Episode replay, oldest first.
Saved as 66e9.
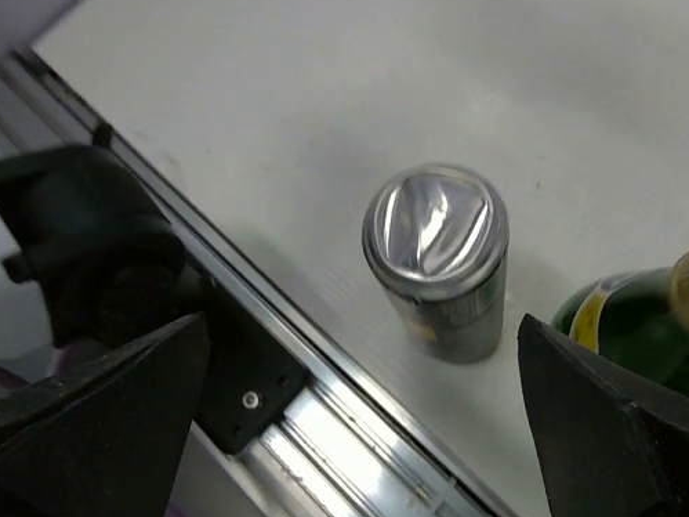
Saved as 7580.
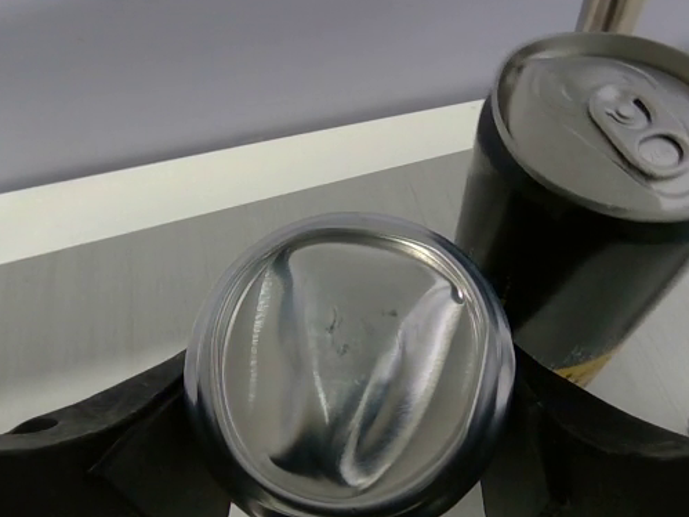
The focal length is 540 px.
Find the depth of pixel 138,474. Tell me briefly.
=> About 3.2 inches from the camera.
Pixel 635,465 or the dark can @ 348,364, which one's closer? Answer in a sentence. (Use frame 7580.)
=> Pixel 635,465 is nearer.
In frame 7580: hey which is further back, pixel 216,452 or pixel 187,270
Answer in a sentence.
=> Pixel 187,270, it's more distant.
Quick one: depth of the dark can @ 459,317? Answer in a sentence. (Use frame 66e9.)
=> I'd say 8.7 inches.
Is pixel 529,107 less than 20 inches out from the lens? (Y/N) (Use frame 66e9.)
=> Y
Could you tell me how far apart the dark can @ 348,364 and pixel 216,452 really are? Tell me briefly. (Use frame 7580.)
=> Just about 1.1 inches.
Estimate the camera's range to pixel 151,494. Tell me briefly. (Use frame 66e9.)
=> Somewhere near 4.6 inches.
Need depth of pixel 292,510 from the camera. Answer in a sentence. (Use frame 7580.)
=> That's 3.5 inches.
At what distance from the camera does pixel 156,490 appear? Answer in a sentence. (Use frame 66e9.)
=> It's roughly 4.7 inches from the lens.
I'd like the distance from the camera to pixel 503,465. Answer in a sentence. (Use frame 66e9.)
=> Pixel 503,465 sits about 11.8 inches away.
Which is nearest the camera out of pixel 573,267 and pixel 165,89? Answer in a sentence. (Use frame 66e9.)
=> Pixel 573,267 is closest.
